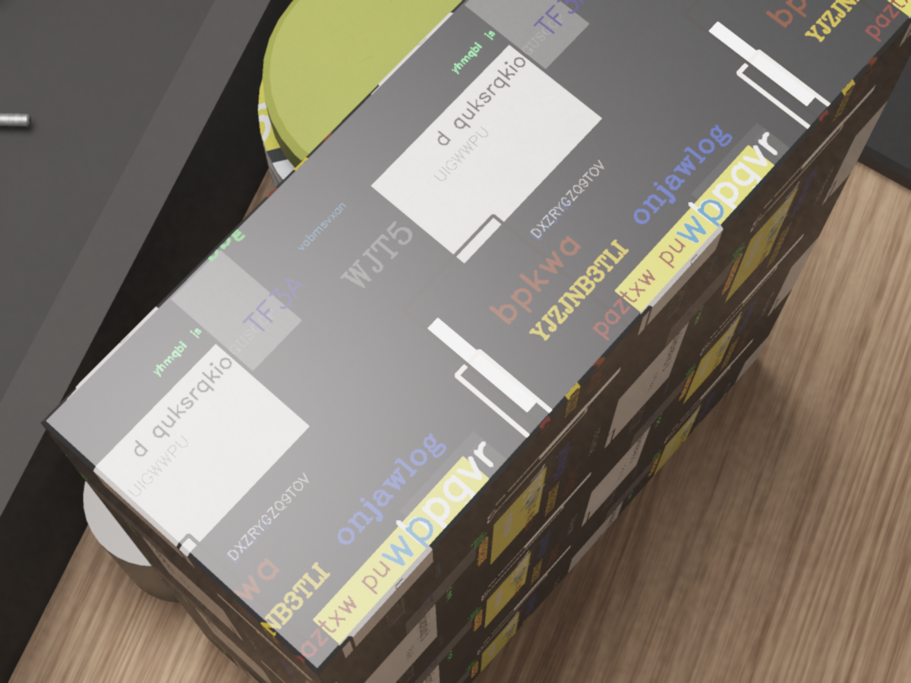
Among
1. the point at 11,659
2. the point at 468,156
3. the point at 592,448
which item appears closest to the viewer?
the point at 468,156

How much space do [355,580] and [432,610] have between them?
0.178 feet

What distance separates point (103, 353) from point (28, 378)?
0.077 feet

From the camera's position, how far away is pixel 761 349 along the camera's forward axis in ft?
1.755

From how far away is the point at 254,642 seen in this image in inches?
13.95

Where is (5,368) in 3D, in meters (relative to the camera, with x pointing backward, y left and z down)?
(-0.541, 0.132, 0.008)

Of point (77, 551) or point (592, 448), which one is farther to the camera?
point (77, 551)

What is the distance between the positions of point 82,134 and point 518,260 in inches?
11.11

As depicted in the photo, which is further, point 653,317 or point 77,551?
point 77,551

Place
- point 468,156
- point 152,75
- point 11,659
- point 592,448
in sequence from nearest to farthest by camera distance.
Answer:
point 468,156 → point 592,448 → point 11,659 → point 152,75

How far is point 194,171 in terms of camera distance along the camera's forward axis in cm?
49.4

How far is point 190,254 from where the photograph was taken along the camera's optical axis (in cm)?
52.1

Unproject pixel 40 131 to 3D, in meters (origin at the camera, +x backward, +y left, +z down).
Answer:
(-0.565, 0.128, -0.065)

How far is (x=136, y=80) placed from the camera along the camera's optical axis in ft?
1.872

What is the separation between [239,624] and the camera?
1.134 ft

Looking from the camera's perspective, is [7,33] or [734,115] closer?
[734,115]

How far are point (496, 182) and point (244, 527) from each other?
2.93 inches

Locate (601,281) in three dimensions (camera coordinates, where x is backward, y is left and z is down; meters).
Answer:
(-0.316, -0.025, -0.010)

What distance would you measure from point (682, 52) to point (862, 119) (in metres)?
0.057

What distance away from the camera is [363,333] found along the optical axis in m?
0.313

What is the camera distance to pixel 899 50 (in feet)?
1.134

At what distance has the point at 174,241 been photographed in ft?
1.647

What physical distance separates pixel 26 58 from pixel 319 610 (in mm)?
325
